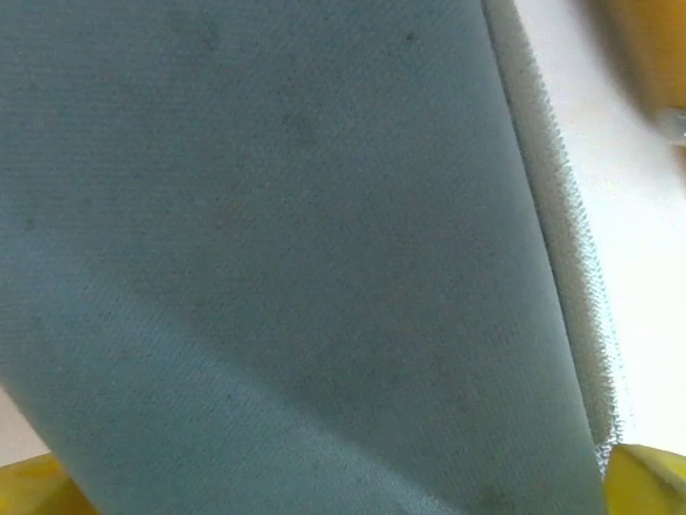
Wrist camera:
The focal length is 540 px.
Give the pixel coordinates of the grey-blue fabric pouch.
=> (296, 267)
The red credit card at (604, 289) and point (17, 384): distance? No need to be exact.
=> There isn't a red credit card in this view.
